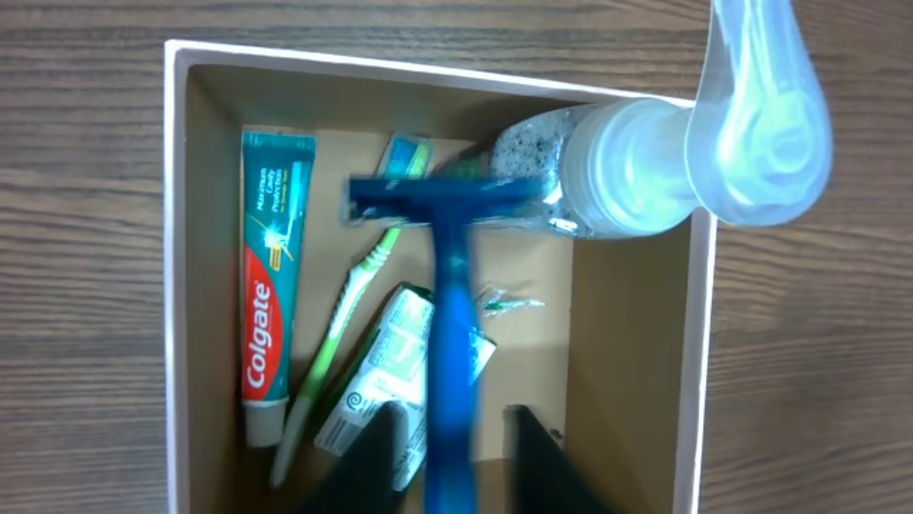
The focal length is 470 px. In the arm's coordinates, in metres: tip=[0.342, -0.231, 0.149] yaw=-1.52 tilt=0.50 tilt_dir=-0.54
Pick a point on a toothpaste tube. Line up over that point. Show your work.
Toothpaste tube: pixel (277, 152)
Going straight down, the gripper lands at: (370, 307)
Gap right in the picture ≈ -0.045 m
Gap up in the picture ≈ 0.076 m
Picture right, in the arm's axes = (cos(yaw), sin(yaw)) = (cos(-1.52), sin(-1.52)) = (0.051, -0.999)
Picture up, in the arm's axes = (-sin(yaw), cos(yaw)) = (0.999, 0.051)
Move = gap right × picture right + gap up × picture up = -0.045 × (0.051, -0.999) + 0.076 × (0.999, 0.051) = (0.074, 0.049) m
Goal = tip + move = (0.342, -0.231) + (0.074, 0.049) = (0.416, -0.182) m
Length of the move = √(0.074² + 0.049²) = 0.089 m
Lined up to begin with (within 0.02 m)? 0.089 ≥ 0.02, so no
